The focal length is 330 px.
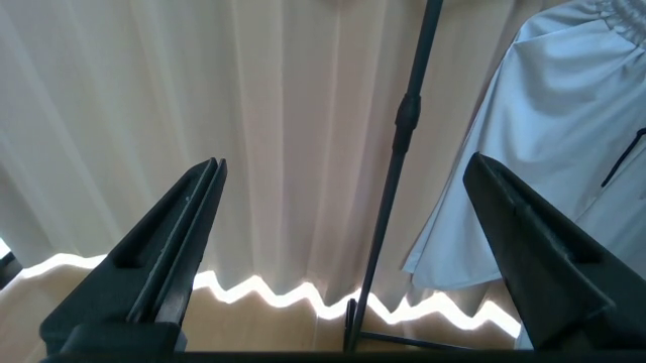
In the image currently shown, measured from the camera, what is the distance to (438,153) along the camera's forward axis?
0.747m

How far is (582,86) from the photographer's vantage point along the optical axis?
0.495 meters

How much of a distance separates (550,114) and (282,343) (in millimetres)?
973

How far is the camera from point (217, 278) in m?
1.193

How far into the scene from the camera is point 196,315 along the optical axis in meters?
1.138

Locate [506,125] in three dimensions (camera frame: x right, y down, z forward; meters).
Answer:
(0.346, -0.102, 0.602)

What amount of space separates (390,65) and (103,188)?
2.933 feet

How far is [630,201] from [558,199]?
9.7 cm

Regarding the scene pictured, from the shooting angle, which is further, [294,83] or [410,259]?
[410,259]

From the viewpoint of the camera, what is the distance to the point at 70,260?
126.9 cm

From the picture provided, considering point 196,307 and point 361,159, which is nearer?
point 361,159

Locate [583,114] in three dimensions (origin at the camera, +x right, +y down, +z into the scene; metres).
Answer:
(0.416, -0.104, 0.511)

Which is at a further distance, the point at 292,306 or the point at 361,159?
the point at 292,306

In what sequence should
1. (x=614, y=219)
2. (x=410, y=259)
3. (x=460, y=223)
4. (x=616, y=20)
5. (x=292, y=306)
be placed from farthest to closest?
(x=292, y=306) > (x=410, y=259) > (x=460, y=223) > (x=614, y=219) > (x=616, y=20)

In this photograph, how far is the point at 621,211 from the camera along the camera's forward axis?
0.554 metres

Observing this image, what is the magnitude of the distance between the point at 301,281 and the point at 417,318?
422 millimetres

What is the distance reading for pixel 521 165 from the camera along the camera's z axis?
607 millimetres

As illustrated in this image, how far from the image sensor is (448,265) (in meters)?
0.824

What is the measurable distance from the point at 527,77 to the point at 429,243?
462mm

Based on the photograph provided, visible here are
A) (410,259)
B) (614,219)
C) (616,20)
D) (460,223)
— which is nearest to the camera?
(616,20)

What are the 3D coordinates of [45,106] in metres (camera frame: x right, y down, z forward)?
(-0.687, -0.190, 0.841)

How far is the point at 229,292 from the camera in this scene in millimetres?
1212

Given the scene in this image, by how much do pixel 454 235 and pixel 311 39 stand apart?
1.785ft
